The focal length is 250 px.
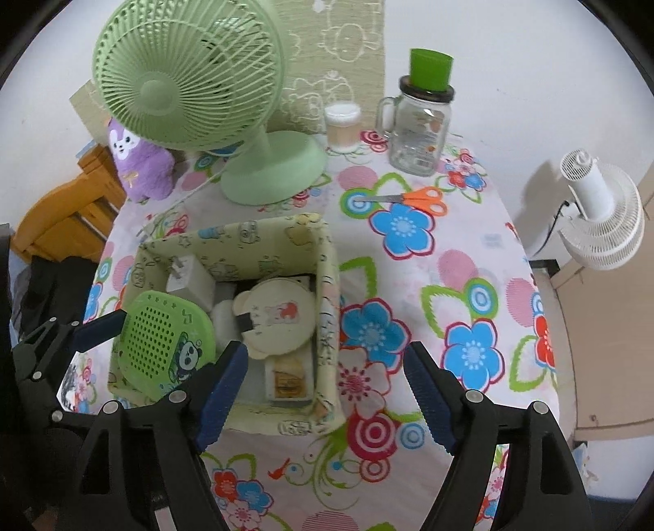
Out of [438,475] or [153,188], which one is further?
[153,188]

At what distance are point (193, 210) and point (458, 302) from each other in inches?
15.56

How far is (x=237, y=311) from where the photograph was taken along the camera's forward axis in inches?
8.91

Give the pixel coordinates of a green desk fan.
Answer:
(188, 82)

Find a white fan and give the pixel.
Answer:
[597, 217]

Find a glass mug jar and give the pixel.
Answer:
(421, 123)

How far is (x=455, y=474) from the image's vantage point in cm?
4.3

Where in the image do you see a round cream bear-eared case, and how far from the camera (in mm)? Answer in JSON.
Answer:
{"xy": [278, 319], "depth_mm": 221}

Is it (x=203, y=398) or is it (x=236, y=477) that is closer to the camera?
(x=203, y=398)

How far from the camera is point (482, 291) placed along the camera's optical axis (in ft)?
0.82

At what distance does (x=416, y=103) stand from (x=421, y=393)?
0.31 meters

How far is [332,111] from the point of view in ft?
1.03

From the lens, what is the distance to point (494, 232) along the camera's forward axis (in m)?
0.28

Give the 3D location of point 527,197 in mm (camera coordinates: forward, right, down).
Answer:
(534, 596, -243)

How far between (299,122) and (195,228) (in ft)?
0.86

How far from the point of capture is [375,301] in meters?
0.26

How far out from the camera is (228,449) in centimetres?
20.4

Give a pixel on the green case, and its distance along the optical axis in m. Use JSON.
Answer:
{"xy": [164, 347], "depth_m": 0.134}

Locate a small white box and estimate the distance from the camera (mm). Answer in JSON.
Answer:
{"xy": [286, 380], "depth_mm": 205}

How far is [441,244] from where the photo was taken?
282mm

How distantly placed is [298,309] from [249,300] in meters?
0.05

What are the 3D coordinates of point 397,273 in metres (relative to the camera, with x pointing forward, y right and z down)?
(0.272, 0.080, -0.007)
